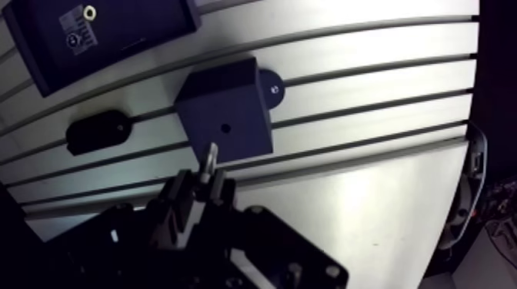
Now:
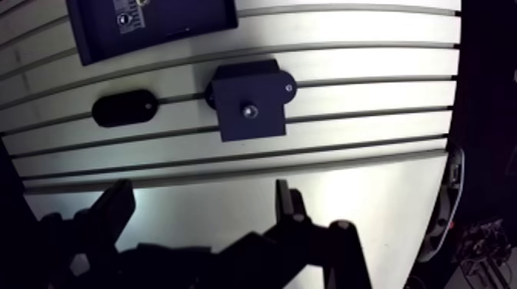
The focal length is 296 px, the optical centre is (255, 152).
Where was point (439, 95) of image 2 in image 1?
[456, 78]
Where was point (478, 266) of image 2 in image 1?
[504, 227]
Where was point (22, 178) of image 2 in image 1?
[21, 204]
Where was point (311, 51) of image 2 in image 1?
[297, 42]
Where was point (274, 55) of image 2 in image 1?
[253, 53]
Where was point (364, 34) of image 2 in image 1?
[360, 15]
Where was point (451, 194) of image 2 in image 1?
[473, 185]
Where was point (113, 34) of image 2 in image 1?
[67, 56]
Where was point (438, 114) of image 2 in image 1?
[456, 99]
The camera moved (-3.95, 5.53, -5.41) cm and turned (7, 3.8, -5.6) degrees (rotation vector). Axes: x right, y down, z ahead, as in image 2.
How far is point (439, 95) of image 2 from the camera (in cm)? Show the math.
Match in image 1: (456, 78)
Lens distortion: too large to triangulate
Depth by eye ≈ 38.1 cm
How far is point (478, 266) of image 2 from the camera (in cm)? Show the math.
Match in image 1: (504, 227)
Lens distortion: too large to triangulate
Depth by eye ≈ 169.6 cm
